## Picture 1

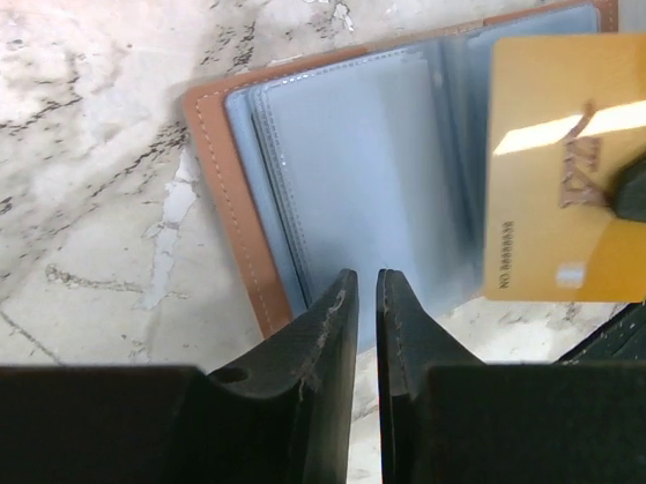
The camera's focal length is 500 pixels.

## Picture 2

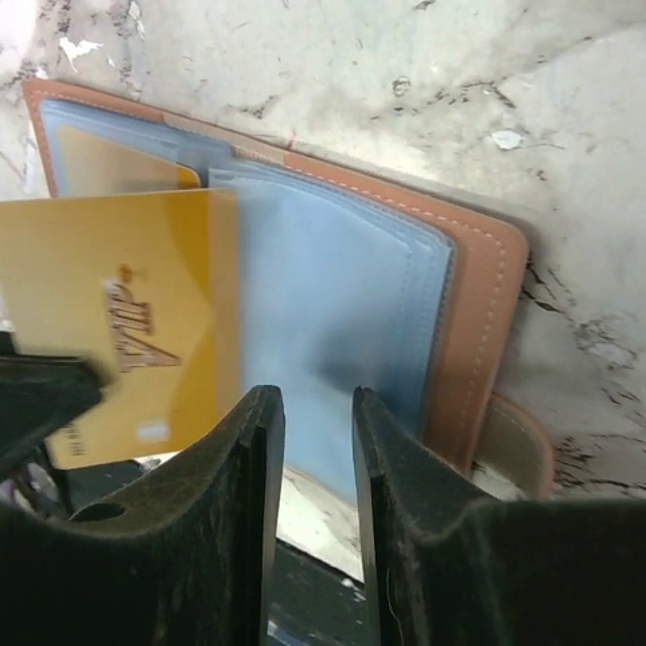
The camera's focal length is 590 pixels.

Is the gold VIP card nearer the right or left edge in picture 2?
left
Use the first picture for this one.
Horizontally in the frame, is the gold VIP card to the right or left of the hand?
right
